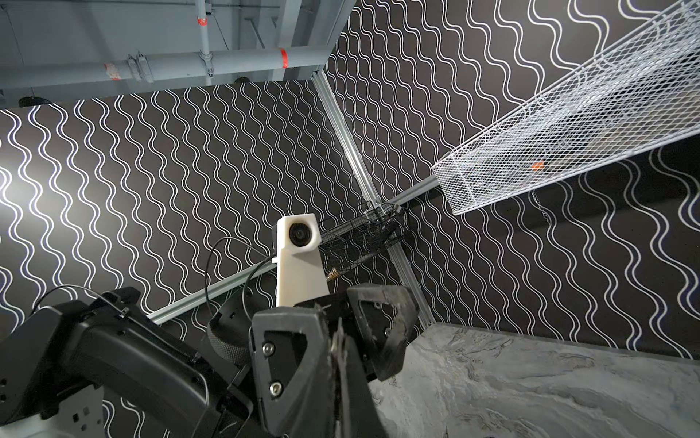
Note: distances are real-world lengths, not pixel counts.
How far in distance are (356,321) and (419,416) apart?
1.411ft

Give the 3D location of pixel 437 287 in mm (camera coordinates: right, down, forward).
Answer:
(325, 228, 793)

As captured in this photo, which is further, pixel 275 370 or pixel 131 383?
pixel 131 383

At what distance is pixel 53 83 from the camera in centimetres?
166.1

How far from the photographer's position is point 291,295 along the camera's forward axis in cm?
20.4

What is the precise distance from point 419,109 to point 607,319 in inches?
22.02

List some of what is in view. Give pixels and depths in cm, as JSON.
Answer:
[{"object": "key", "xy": [335, 343], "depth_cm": 9.2}]

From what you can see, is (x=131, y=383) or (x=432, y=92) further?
(x=432, y=92)

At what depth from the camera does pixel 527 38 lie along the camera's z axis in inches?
16.89

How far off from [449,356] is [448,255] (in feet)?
0.818

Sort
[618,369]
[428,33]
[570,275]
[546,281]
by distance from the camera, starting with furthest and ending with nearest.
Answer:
[428,33], [546,281], [570,275], [618,369]

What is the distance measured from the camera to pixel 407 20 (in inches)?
24.03

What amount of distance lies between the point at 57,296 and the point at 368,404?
768 mm

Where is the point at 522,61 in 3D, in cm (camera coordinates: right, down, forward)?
(33.7, -25.7, 44.3)

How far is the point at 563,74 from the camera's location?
0.404m

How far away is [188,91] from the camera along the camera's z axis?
0.726 m

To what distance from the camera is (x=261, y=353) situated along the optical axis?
0.150 metres

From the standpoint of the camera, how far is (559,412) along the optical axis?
0.368 metres
